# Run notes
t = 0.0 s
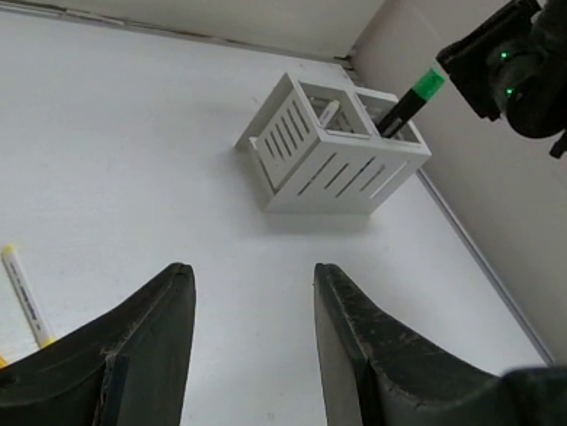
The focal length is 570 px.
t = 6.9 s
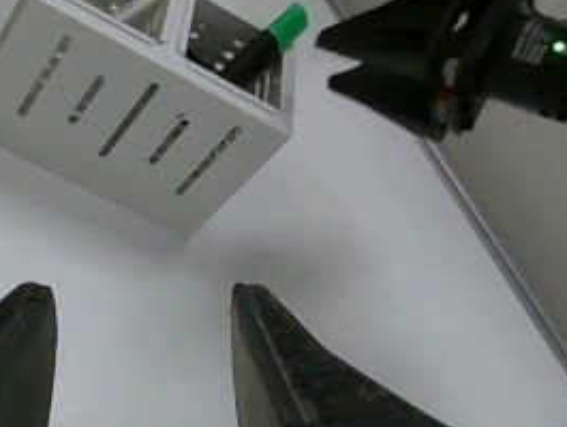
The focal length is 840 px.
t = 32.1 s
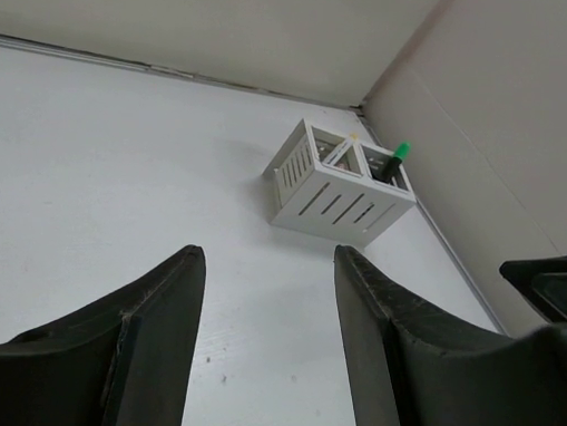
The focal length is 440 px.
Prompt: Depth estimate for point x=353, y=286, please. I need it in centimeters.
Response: 10.8 centimetres.

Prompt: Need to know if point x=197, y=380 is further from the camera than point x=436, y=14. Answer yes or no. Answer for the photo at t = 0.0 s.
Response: No.

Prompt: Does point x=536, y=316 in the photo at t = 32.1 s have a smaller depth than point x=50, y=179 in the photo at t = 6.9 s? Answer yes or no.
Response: No.

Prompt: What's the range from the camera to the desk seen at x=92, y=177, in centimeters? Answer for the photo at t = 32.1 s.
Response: 54.1 centimetres.

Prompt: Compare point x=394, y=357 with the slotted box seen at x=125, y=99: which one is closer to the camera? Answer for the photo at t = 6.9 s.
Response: The slotted box seen at x=125, y=99.

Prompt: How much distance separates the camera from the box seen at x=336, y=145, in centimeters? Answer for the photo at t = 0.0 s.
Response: 62.4 centimetres.

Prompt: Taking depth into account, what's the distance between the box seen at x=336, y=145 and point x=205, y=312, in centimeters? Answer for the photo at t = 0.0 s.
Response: 22.8 centimetres.

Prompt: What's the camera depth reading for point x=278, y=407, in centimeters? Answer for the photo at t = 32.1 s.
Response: 47.9 centimetres.

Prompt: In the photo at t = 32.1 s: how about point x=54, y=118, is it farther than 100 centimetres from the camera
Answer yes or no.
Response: No.

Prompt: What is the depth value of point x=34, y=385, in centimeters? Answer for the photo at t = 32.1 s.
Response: 5.0 centimetres.

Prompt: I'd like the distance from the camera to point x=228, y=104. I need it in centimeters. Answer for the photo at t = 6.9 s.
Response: 53.1 centimetres.

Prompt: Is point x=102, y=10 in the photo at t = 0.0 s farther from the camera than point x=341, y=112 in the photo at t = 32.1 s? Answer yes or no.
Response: No.

